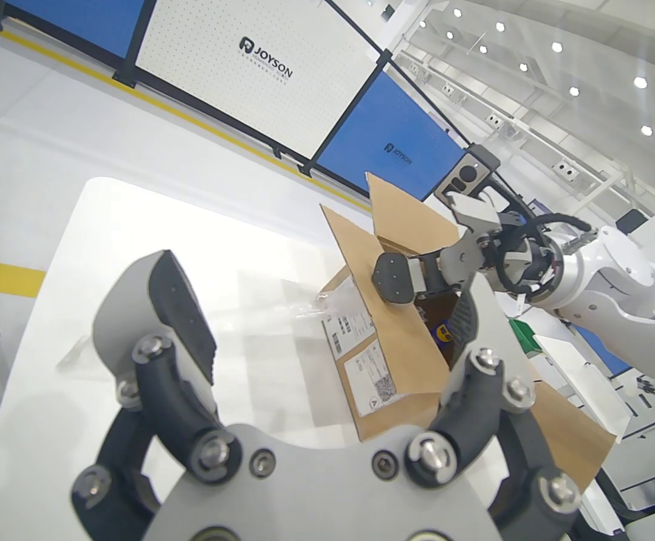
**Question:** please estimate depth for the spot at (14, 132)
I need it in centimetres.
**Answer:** 105.7 centimetres

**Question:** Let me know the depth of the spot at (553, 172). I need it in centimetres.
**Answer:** 570.6 centimetres

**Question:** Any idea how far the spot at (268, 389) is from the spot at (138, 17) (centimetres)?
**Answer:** 232.8 centimetres

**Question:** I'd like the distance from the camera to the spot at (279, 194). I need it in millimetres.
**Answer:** 2142 millimetres

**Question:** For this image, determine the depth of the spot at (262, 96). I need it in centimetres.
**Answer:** 211.7 centimetres

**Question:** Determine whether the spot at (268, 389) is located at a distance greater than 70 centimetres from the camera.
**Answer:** Nope

